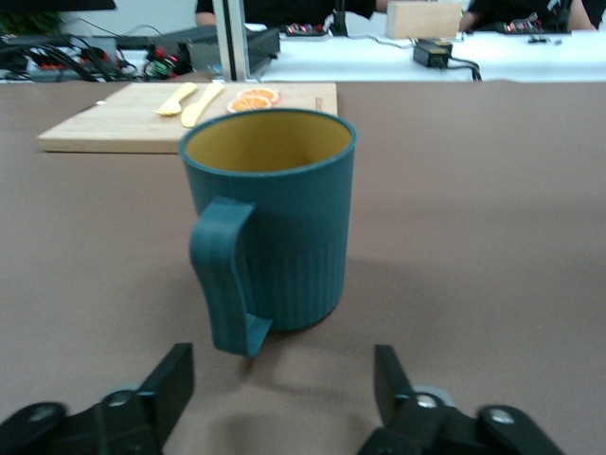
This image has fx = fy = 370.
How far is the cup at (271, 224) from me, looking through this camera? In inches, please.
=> Its depth is about 5.9 inches.
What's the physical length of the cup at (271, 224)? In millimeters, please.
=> I'd guess 118 millimeters.
